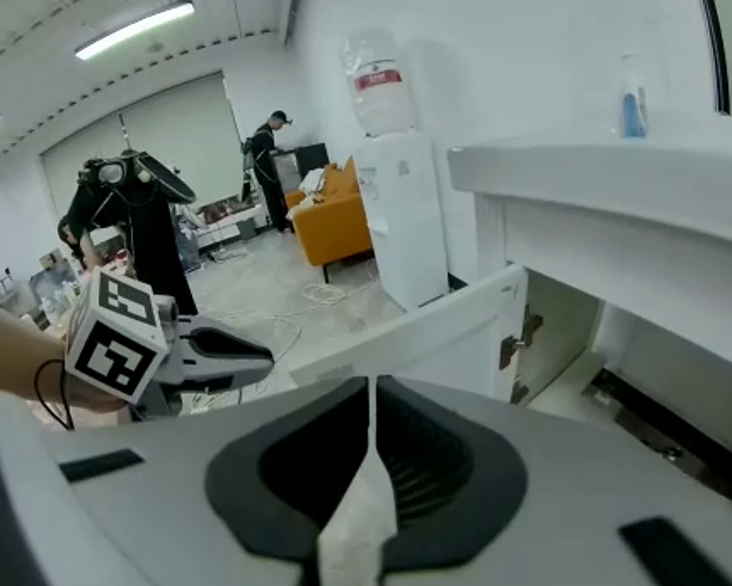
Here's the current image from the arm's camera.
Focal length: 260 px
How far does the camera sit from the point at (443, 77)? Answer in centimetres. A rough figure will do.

78 centimetres

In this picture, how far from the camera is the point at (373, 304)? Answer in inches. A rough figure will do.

60 inches

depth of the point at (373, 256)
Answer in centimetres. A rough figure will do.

205 centimetres

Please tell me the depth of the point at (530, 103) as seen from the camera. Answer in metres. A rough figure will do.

0.54 metres

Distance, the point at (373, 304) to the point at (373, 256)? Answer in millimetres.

640 millimetres

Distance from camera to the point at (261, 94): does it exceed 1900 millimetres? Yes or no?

yes

